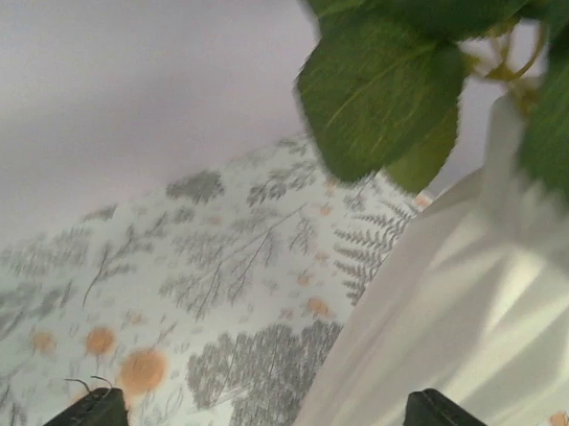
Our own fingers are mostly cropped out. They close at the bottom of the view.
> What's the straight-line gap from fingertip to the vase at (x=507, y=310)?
7.4 cm
